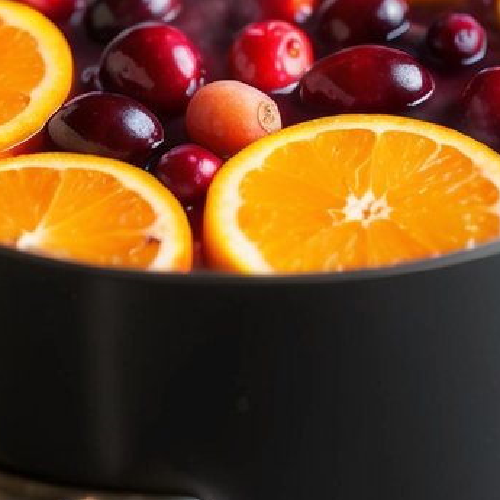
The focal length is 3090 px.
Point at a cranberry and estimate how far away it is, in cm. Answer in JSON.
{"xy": [367, 80], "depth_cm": 76.8}
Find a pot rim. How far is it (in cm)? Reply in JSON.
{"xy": [283, 280], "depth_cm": 61.1}
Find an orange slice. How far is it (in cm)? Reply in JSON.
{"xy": [357, 196], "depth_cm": 71.4}
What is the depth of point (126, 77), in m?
0.775
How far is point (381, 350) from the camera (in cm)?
62.3
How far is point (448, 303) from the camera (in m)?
0.622
